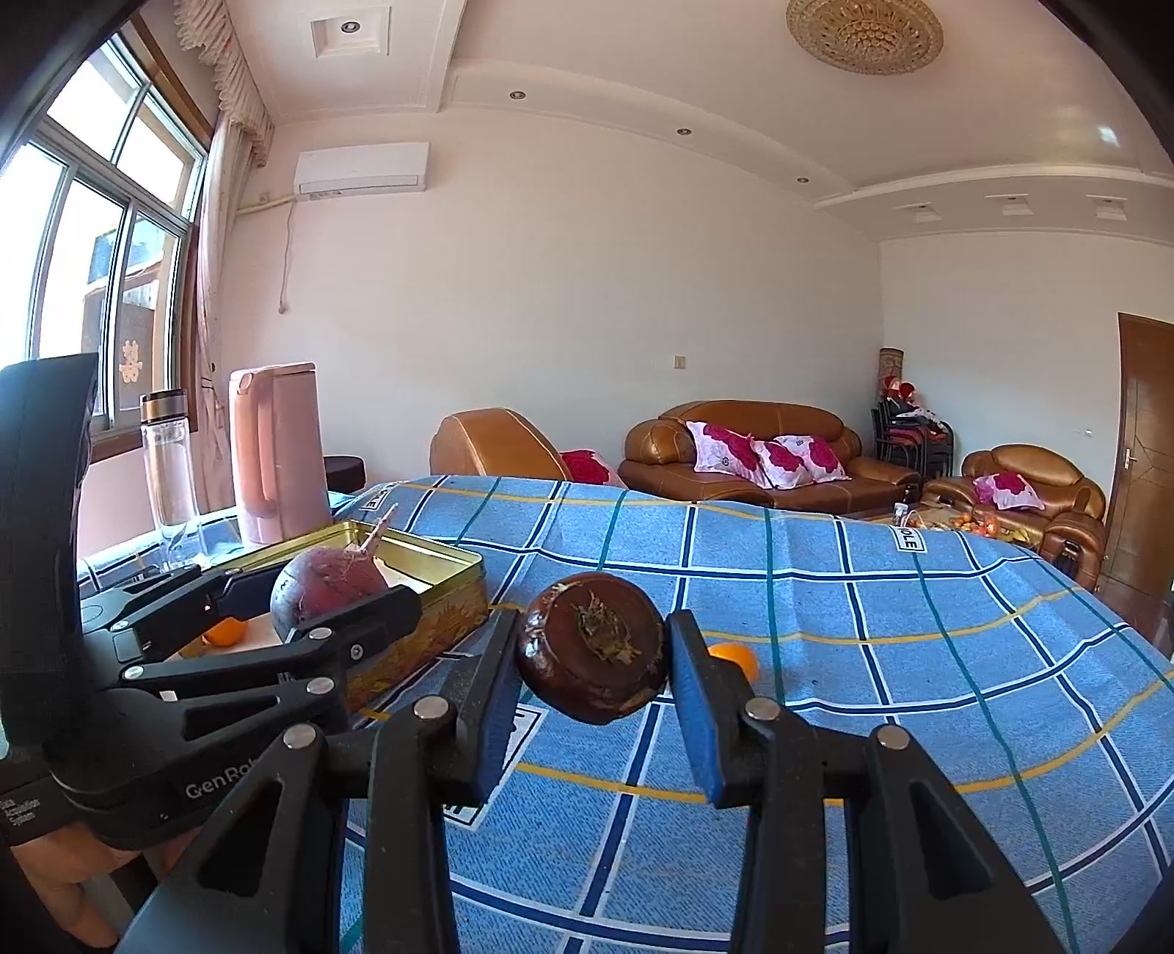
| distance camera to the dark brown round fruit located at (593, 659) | 0.101 m. |
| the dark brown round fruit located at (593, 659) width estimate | 0.038 m. |
